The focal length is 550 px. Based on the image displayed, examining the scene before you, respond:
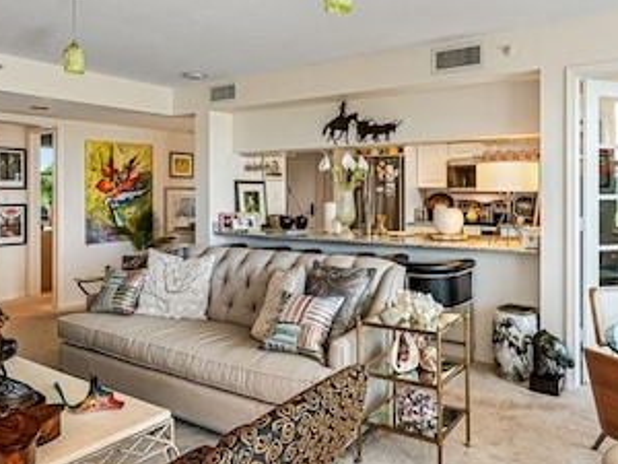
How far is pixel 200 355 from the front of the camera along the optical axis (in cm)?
315

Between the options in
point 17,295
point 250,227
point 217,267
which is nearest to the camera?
point 217,267

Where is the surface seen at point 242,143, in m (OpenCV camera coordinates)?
(-0.72, -0.99, 6.03)

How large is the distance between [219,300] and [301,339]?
43.2 inches

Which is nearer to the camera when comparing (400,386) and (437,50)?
(400,386)

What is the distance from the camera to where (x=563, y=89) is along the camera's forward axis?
145 inches

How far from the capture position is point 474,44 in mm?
4026

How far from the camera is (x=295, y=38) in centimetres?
411

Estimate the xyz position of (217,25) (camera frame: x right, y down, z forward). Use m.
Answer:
(-0.64, -1.45, 3.81)

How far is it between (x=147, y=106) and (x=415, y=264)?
3379 mm

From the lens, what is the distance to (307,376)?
277cm

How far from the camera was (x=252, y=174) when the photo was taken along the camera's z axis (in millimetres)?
6281

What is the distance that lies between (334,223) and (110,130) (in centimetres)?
337

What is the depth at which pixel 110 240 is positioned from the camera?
279 inches

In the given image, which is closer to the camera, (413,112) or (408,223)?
(413,112)

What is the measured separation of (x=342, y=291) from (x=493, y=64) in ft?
7.01

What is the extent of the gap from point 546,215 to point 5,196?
626cm

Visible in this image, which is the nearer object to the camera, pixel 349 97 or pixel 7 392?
pixel 7 392

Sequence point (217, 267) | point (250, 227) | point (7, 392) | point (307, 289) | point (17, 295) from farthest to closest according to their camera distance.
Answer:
point (17, 295) > point (250, 227) > point (217, 267) > point (307, 289) > point (7, 392)

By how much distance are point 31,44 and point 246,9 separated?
1.92m

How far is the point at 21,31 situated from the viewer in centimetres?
394

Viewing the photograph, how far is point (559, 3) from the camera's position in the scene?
10.8 feet

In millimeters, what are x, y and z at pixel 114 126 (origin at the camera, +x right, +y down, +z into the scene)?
(-2429, -1343, 6985)
